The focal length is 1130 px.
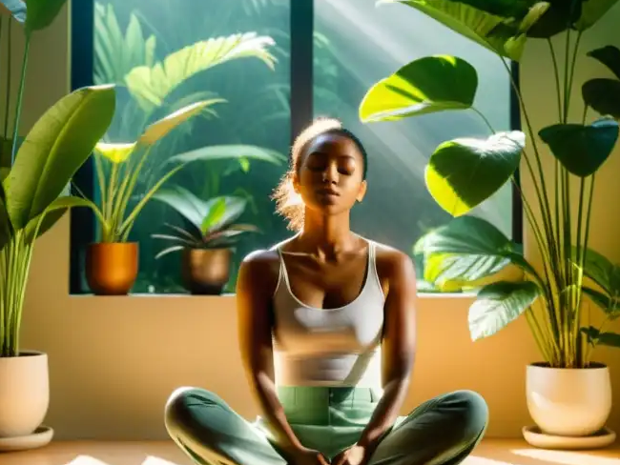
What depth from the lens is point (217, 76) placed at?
4.17 meters

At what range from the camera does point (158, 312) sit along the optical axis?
3.95m

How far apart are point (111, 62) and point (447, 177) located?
1.53m

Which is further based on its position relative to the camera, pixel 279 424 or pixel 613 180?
pixel 613 180

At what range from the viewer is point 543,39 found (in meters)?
3.92

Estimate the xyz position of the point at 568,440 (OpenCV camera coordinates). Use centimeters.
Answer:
(83, 67, 360)

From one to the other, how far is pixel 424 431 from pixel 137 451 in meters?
1.30

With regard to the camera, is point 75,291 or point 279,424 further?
point 75,291

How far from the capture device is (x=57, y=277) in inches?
157

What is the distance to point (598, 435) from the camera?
366 centimetres

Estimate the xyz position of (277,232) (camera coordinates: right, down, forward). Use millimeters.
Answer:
(-121, 1, 4152)

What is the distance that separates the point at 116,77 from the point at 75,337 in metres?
0.96

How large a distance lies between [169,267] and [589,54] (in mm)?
1679

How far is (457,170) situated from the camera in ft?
10.5

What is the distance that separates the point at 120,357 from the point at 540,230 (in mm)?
1535

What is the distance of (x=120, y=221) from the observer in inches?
155

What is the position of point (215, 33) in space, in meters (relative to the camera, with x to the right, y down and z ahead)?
(-0.35, -0.74, 4.16)

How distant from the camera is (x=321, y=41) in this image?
4.15 meters

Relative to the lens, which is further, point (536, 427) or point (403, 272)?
point (536, 427)

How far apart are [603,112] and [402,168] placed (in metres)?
0.96

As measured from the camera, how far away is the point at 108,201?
3.90m
